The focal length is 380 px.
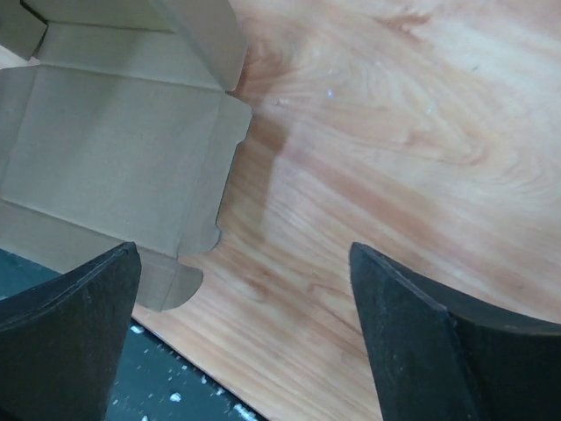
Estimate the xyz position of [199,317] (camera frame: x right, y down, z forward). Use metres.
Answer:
(-0.045, 0.059, 0.204)

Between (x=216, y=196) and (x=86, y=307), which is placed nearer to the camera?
(x=86, y=307)

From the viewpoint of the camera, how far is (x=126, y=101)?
0.602ft

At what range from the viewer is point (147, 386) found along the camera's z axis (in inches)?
8.30

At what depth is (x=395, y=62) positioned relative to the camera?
0.582ft

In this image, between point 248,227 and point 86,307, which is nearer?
point 86,307

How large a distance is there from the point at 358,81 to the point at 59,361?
0.537 ft

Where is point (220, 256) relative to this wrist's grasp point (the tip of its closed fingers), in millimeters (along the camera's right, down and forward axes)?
(-12, 7, 52)

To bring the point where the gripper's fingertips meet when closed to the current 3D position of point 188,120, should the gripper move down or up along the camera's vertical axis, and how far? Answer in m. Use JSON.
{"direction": "up", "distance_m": 0.059}

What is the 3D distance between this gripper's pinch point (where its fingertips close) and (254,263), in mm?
50

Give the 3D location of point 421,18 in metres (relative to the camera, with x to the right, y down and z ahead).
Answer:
(0.063, -0.086, 0.174)

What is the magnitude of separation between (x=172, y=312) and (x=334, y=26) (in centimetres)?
17.1

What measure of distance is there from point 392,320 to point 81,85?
188 millimetres

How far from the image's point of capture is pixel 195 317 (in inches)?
8.06

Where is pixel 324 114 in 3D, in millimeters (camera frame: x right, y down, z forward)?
(21, -47, 185)

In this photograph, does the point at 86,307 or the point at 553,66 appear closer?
the point at 86,307

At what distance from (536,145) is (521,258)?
4.9 centimetres

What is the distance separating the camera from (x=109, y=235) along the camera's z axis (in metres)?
0.177

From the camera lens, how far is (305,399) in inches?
7.66

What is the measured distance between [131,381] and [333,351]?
120 millimetres

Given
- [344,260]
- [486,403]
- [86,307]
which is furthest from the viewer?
[344,260]

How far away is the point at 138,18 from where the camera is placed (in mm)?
178

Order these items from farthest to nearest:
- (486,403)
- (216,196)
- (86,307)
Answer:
(216,196) → (86,307) → (486,403)

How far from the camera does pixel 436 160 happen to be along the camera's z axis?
0.176 meters

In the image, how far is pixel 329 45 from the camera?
0.601ft

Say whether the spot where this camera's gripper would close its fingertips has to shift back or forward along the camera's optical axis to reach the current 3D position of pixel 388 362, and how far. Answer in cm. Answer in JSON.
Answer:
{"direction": "back", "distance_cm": 3.6}

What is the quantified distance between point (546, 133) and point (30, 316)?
0.643 ft
